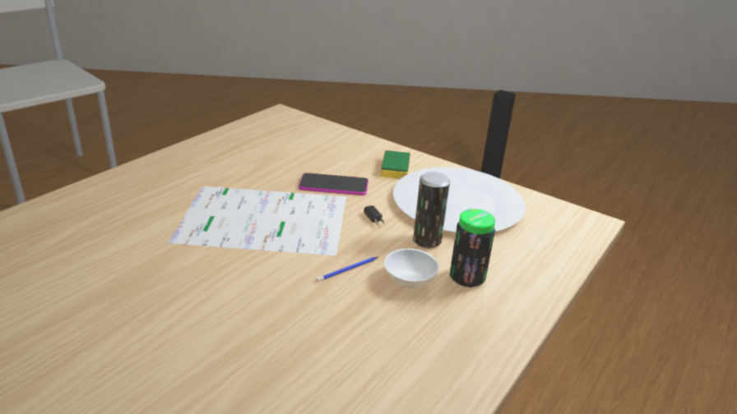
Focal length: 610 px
farther from lens, the can at (431,209) or the phone at (334,184)	The phone
the point at (9,2) or the jar at (472,247) in front	The jar at (472,247)
the bowl at (411,268) camera distance	103 centimetres
farther target (the point at (301,113), the point at (387,329))	The point at (301,113)
the point at (399,167) distance to camera	131 centimetres
the point at (336,167) observed depth	135 centimetres
distance from camera to the point at (288,232)	111 centimetres
